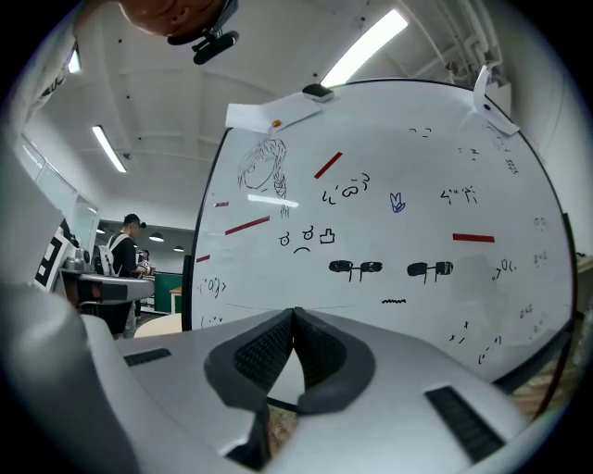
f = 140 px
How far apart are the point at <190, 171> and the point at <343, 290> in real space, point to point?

About 174.4 inches.

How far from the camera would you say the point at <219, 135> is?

About 88.2 inches.

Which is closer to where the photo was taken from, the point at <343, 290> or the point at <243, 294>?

The point at <343, 290>.

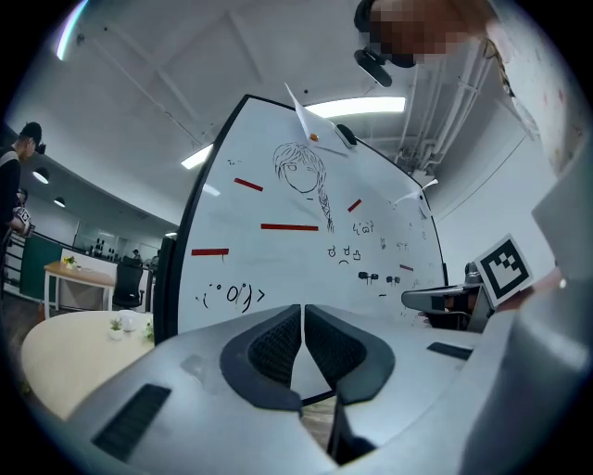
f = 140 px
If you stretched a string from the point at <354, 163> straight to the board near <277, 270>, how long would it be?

About 18.7 inches.

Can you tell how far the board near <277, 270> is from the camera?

About 10.0 inches.

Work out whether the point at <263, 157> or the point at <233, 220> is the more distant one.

The point at <263, 157>.

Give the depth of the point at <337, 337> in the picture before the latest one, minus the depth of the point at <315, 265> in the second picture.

-8.8 inches.

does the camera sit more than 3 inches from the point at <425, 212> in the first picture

Yes.

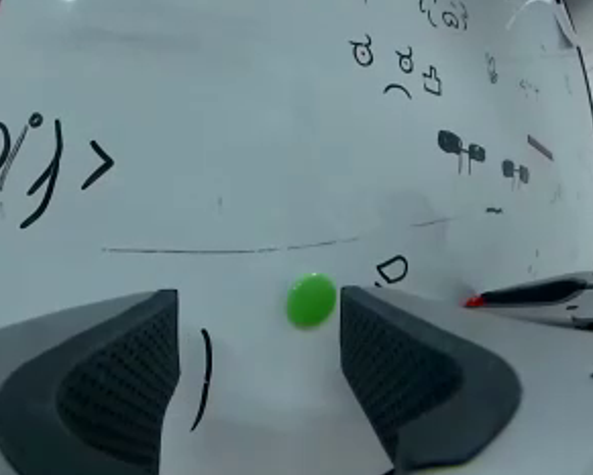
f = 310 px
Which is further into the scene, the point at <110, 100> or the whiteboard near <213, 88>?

The whiteboard near <213, 88>.

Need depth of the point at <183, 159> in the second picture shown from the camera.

About 72.2 inches.

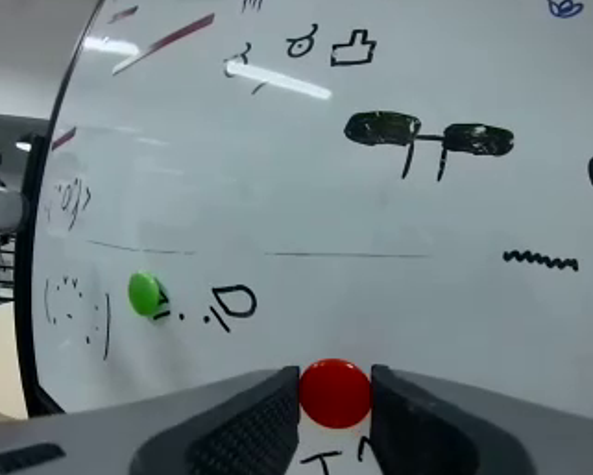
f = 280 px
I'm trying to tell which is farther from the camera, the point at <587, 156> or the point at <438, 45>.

The point at <438, 45>.

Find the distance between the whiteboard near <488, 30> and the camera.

About 4.1 inches.

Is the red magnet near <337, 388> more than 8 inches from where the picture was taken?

No.

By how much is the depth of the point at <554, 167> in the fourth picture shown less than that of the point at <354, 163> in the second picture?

14.9 inches.

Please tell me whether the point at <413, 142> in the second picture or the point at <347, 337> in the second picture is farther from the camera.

The point at <413, 142> in the second picture.

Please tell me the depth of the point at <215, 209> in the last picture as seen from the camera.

About 6.4 inches.

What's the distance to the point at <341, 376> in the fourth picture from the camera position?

About 4.1 inches.

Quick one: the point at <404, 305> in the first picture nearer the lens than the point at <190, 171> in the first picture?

Yes.

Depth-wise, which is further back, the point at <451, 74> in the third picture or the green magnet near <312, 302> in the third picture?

The point at <451, 74> in the third picture.

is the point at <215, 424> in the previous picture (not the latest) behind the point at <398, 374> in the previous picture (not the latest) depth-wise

Yes.

